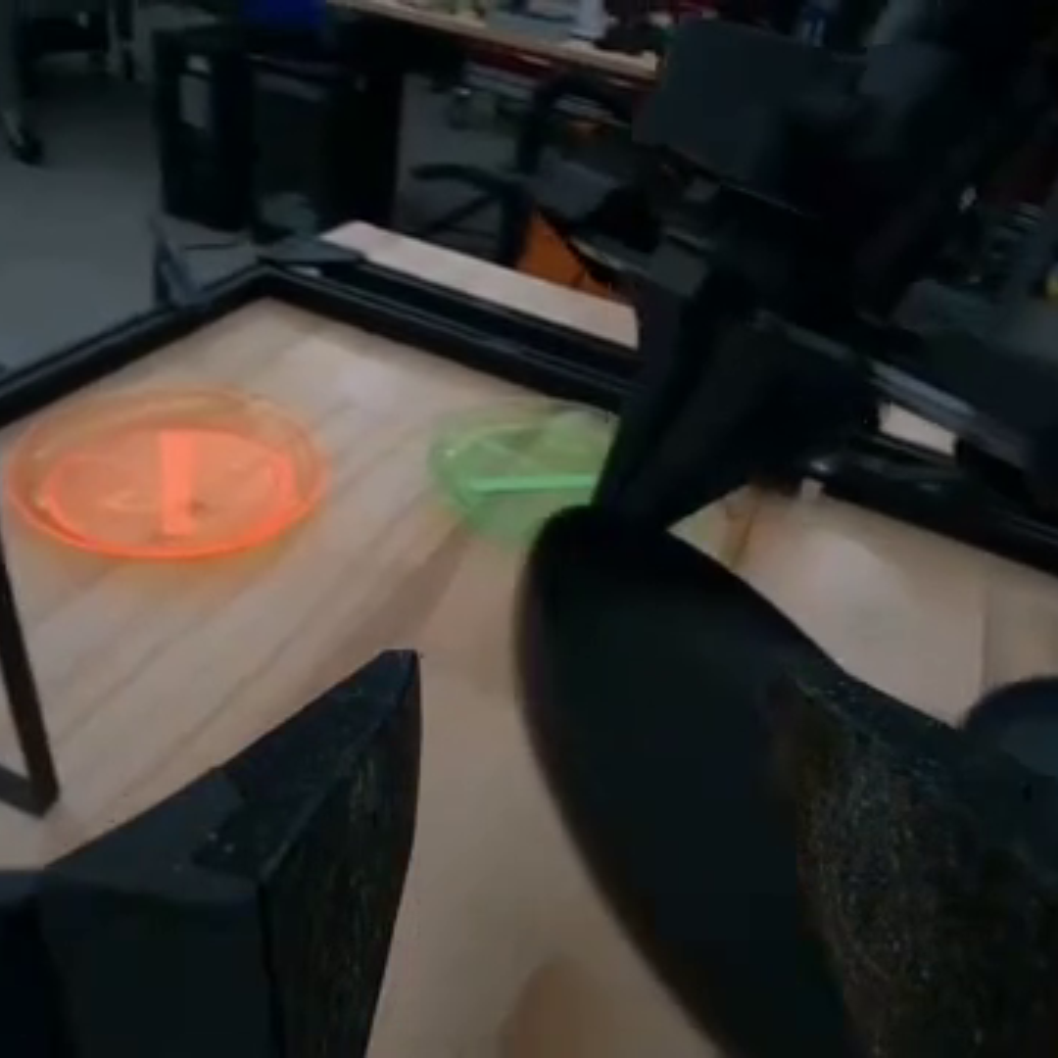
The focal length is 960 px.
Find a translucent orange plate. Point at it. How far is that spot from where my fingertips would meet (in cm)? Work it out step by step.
Where the fingertips would meet: at (608, 704), depth ≈ 11.0 cm
Translucent orange plate: at (151, 474), depth ≈ 50.9 cm
Forward = object depth - fingertip depth = 50.9 - 11.0 = 39.9 cm
Right of the fingertips ≈ -20.8 cm
Down from the fingertips ≈ -5.3 cm
Straight-line distance = √(forward² + right² + down²) = √(39.9² + (-20.8)² + (-5.3)²) = 45.3 cm
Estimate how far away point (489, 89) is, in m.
3.609
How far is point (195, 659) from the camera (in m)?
0.410
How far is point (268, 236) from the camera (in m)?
2.958
